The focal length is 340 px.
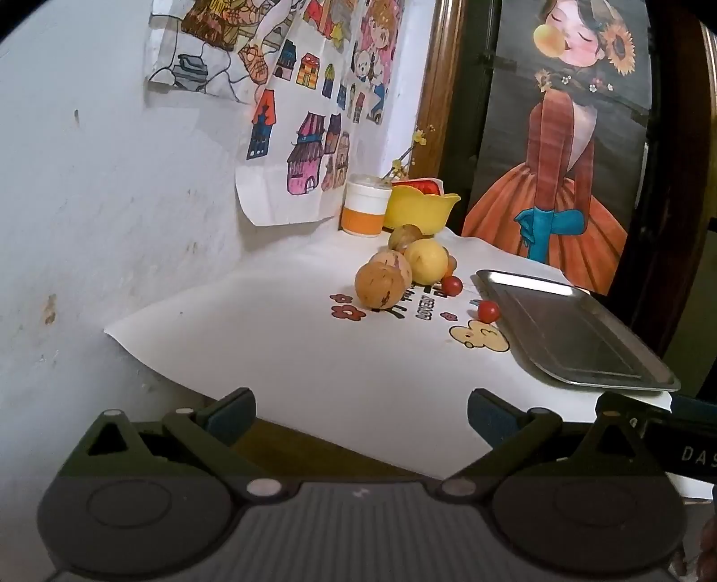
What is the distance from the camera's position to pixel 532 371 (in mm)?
251

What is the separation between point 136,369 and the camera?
0.741ft

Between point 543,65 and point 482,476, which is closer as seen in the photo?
point 482,476

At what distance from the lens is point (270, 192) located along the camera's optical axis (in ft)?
1.155

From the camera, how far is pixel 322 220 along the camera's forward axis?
0.530 meters

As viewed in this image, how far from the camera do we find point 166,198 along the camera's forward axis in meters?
0.221

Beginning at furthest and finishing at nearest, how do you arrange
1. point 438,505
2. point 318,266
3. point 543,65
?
point 543,65
point 318,266
point 438,505

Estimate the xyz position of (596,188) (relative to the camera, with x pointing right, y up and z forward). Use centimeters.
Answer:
(78.1, 40.7, 84.6)

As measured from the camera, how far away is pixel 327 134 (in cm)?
41.6

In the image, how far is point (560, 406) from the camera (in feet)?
0.682

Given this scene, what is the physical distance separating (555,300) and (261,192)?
1.440ft

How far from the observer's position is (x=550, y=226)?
0.941 meters

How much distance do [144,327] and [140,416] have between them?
0.306 feet

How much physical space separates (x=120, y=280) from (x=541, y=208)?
1.097 metres

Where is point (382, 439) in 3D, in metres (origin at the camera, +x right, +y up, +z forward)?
(0.011, -0.066, 0.163)

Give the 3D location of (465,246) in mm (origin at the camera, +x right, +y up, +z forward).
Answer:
(229, 141, 698)

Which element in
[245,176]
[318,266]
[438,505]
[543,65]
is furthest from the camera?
[543,65]

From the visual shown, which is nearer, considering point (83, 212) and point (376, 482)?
point (376, 482)

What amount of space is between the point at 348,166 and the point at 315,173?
0.527 ft

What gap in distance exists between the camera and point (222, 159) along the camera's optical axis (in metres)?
0.269

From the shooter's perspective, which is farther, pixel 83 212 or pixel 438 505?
pixel 83 212

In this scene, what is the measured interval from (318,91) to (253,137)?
0.130 m

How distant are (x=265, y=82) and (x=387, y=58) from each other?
0.467m
